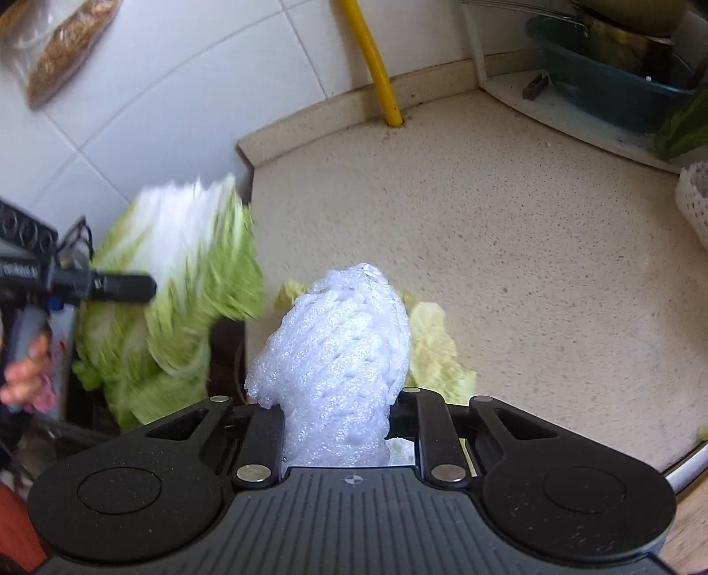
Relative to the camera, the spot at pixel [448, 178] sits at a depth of 281 mm.
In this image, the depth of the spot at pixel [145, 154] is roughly 332 mm.
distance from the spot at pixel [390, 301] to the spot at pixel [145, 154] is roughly 407 mm
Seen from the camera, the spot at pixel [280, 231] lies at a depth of 314 mm.
